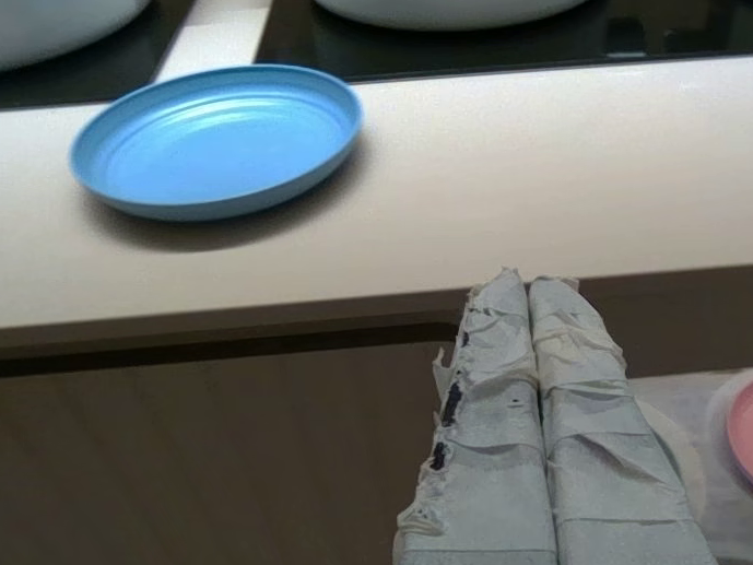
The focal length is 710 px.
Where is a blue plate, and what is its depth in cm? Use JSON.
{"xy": [221, 139], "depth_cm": 51.8}
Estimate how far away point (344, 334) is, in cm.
42.1
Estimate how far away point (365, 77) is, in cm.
59.3
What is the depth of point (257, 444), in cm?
47.0
